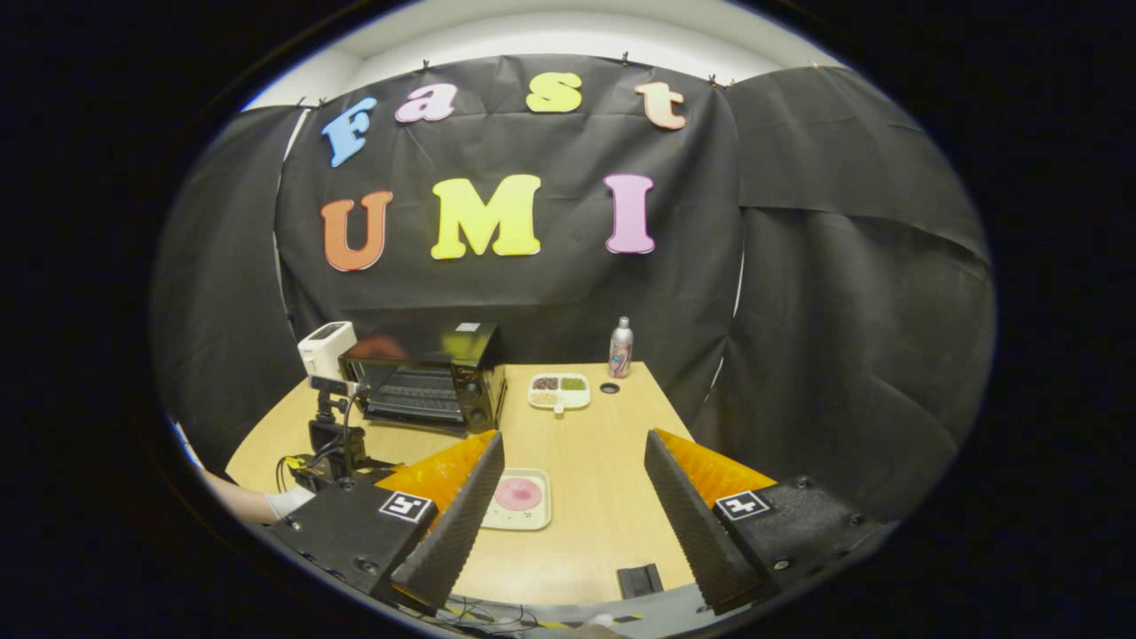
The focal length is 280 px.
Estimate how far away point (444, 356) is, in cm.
52.4
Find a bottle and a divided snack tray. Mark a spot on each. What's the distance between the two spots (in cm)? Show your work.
Bottle: at (621, 335), depth ≈ 78.4 cm
Divided snack tray: at (557, 398), depth ≈ 68.9 cm
Offset across the image ≈ 24.7 cm
Depth offset = 78.4 − 68.9 = 9.5 cm
Distance = √(offset across the image² + depth offset²) = √(24.7² + 9.5²) = 26.5 cm
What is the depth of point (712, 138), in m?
0.756
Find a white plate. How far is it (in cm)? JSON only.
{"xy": [510, 520], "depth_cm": 34.4}
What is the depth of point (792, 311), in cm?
69.2
